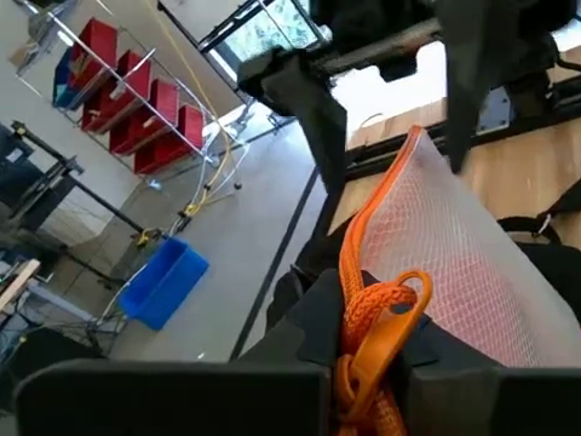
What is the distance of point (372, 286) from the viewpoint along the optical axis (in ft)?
0.28

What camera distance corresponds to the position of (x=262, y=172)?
10.348 feet

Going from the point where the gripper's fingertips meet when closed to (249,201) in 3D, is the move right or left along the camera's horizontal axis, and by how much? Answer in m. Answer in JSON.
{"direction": "left", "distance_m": 0.314}

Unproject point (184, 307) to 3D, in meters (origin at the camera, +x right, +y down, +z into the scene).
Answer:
(-0.680, 0.574, 2.549)

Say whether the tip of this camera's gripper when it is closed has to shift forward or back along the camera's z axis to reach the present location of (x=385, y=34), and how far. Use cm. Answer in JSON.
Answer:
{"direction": "forward", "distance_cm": 10.4}

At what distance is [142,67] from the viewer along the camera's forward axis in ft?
11.47

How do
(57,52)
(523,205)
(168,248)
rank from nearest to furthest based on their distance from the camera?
(523,205)
(168,248)
(57,52)

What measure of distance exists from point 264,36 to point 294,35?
0.28 meters

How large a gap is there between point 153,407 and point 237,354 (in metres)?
1.98

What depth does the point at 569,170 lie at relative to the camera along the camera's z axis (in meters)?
0.49

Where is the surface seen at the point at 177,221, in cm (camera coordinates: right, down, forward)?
(-100.8, 2.9, 355.5)

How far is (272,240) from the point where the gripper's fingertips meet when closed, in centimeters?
225.6

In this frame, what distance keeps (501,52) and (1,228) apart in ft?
12.67

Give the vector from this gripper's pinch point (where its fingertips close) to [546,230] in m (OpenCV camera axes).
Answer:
(0.295, -0.005, 0.348)

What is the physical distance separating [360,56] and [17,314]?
10.764 feet

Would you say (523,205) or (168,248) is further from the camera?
(168,248)

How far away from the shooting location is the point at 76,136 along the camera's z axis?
164.90 inches

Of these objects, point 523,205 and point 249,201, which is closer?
point 523,205

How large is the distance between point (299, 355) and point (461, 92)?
0.16 m

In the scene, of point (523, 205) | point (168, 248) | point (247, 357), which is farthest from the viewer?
point (168, 248)

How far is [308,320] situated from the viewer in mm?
73

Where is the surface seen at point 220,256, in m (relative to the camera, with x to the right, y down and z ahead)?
(-0.470, 0.260, 2.685)

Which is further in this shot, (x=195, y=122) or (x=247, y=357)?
(x=195, y=122)

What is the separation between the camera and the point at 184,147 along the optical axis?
3782 mm

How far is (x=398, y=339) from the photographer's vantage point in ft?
0.21

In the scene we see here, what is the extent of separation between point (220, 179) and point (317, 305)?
362.3cm

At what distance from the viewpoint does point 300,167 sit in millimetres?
2756
